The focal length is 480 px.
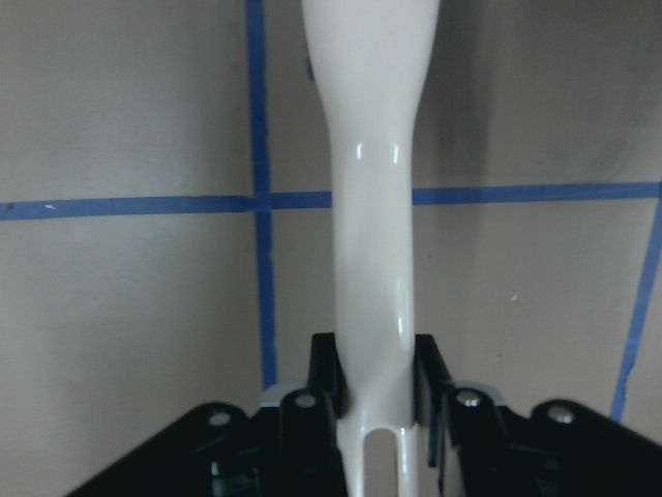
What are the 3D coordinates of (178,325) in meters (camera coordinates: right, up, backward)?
(-0.099, -0.048, -0.298)

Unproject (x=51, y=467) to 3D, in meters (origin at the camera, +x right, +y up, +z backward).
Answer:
(-0.195, -0.149, -0.325)

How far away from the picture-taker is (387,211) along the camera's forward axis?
135 mm

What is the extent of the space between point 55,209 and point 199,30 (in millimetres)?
127

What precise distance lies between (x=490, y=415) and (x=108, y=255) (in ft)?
0.801

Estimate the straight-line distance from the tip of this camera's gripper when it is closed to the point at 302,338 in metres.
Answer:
0.152

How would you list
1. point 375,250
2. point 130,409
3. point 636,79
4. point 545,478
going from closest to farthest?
1. point 545,478
2. point 375,250
3. point 636,79
4. point 130,409

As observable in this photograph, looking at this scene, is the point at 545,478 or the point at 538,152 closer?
the point at 545,478

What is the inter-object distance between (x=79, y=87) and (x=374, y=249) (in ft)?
0.668

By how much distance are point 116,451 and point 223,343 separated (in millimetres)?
112

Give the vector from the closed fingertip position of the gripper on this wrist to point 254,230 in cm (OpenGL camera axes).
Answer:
(-6.1, 4.8, -12.3)

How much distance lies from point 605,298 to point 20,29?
0.368 metres

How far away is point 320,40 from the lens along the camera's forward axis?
13.2 cm

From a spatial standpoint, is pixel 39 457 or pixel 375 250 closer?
pixel 375 250

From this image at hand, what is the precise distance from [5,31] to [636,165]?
0.350m

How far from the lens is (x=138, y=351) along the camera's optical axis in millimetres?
302

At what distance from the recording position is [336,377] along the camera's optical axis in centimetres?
13.4

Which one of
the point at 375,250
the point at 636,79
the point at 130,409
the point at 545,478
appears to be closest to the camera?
the point at 545,478

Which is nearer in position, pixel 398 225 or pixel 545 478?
pixel 545 478

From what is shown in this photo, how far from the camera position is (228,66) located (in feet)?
0.828

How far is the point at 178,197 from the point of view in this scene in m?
0.273

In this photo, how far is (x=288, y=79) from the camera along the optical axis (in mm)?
256

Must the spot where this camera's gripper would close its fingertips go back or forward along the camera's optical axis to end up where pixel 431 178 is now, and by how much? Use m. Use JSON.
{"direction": "forward", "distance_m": 0.120}

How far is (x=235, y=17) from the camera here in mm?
244

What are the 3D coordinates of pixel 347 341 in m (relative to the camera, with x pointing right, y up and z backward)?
(0.002, -0.027, -0.138)

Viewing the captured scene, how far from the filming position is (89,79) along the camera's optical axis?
25.0 centimetres

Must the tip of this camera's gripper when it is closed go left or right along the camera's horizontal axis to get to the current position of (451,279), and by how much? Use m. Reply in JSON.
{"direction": "right", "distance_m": 0.058}
